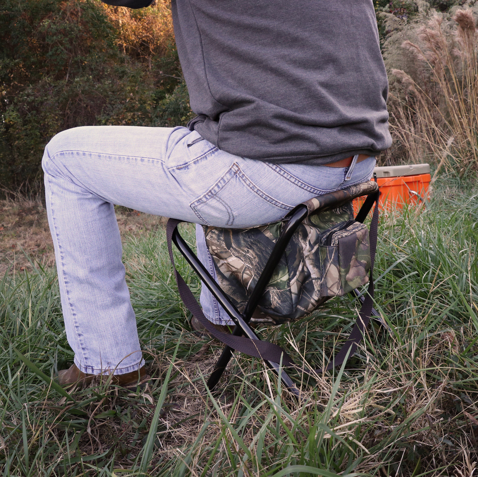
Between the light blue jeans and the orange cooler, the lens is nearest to the light blue jeans.
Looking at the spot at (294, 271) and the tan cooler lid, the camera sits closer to the spot at (294, 271).
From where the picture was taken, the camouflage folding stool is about 124 centimeters away.
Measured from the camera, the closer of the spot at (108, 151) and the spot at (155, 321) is the spot at (108, 151).
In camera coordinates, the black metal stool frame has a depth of 122 centimeters.
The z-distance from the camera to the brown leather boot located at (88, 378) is 138 centimeters.
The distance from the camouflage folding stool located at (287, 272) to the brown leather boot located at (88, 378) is 50 centimeters.
